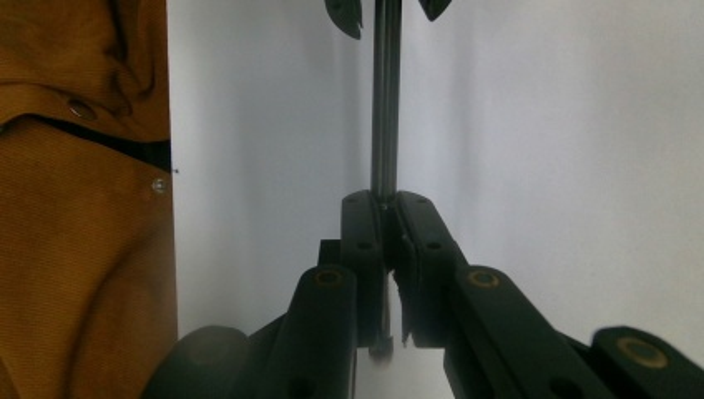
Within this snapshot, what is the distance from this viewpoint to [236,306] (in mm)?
160

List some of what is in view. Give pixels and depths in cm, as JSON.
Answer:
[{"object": "rod", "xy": [384, 100], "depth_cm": 8.5}, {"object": "sleeve", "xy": [83, 206], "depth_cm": 20.1}]

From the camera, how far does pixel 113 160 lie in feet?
0.69

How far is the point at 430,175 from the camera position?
5.96 inches

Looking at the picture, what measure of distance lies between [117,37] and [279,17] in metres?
0.14

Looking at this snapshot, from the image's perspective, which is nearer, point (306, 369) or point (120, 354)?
point (306, 369)

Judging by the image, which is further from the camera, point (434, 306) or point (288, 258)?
point (288, 258)

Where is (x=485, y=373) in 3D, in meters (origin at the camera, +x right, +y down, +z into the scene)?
(0.021, 0.027, 0.055)

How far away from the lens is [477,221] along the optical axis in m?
0.15

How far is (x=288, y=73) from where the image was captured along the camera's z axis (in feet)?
0.51

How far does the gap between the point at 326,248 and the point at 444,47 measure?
10.6 centimetres

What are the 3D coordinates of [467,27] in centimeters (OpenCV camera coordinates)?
(4.8, -7.0, 14.8)

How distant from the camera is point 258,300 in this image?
6.28 inches

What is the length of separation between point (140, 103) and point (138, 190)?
61mm

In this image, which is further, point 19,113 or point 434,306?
point 19,113

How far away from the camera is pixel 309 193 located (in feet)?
0.51

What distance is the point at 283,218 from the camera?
157 millimetres
